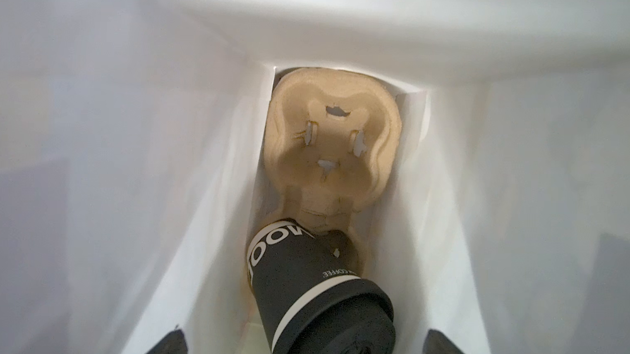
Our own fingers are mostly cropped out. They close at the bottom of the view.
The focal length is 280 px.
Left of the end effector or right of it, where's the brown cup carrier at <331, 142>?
Right
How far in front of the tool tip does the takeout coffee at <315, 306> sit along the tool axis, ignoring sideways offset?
5.3 centimetres
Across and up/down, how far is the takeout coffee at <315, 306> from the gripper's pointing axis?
0.8 centimetres right / 4.1 centimetres down
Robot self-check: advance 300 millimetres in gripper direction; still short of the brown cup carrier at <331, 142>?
No
